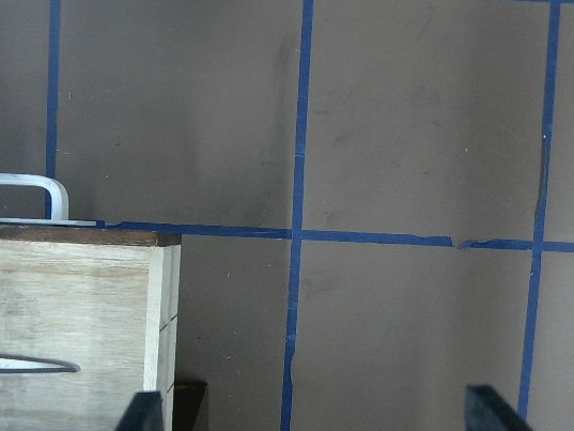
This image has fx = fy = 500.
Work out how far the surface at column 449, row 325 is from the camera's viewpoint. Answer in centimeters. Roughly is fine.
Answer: Close to 50cm.
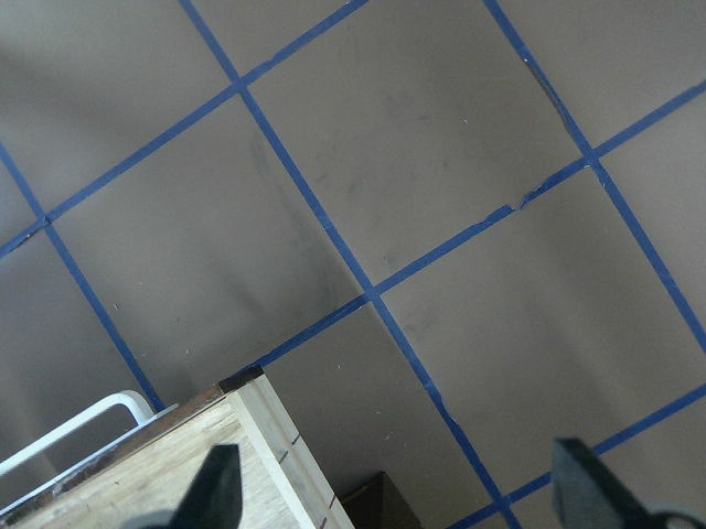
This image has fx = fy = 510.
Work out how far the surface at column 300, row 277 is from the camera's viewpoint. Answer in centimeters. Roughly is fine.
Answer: Close to 50cm.
